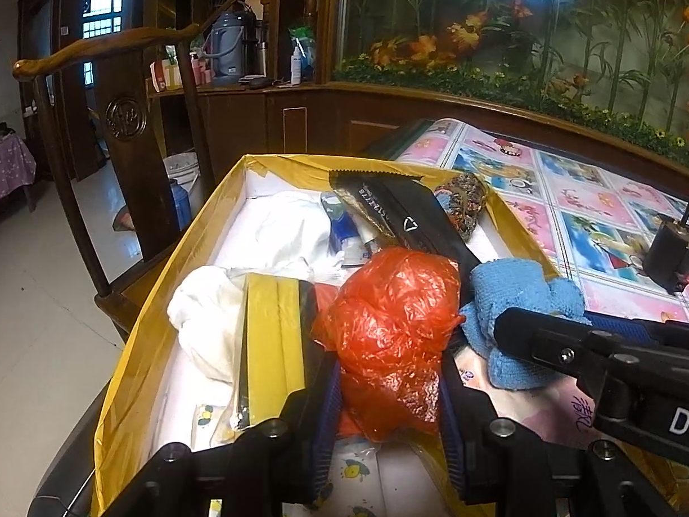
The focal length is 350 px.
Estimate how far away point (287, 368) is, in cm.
12.1
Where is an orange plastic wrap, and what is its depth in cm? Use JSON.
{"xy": [390, 322], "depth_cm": 11.2}
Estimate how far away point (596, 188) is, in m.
0.498
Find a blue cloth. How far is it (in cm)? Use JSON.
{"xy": [503, 283], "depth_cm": 14.7}
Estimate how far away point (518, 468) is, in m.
0.062
